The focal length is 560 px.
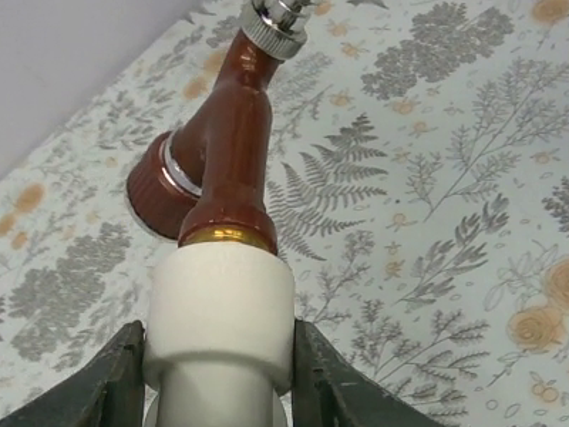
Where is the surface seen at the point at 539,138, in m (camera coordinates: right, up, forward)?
(0.186, 0.053, 0.432)

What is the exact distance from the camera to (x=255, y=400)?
11.8 cm

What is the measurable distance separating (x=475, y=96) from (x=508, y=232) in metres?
0.130

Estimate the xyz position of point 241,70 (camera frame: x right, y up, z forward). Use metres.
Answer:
(-0.015, 0.048, 0.195)

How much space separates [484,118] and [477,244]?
0.367 ft

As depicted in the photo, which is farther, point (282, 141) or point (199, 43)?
point (199, 43)

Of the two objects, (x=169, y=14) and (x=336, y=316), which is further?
(x=169, y=14)

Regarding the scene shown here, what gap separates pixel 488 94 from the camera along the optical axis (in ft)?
1.542

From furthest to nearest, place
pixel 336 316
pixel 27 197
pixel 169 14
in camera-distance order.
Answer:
pixel 169 14 → pixel 27 197 → pixel 336 316

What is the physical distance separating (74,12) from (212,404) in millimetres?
600

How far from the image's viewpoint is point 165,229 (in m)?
0.205

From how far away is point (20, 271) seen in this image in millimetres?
545

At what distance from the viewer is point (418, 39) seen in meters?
0.529

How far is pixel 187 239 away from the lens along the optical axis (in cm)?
15.0

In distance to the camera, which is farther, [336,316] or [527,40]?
[527,40]

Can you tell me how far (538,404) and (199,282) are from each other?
0.283 metres

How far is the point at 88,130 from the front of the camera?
24.80 inches

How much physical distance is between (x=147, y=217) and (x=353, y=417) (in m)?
0.138

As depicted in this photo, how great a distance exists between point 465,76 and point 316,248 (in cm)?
19.3

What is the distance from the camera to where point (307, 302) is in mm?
420

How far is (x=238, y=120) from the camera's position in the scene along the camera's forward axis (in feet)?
0.600

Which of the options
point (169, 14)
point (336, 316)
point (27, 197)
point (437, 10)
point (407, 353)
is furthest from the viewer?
point (169, 14)

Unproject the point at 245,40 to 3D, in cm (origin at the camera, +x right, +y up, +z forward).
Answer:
(-1.4, 5.9, 19.6)
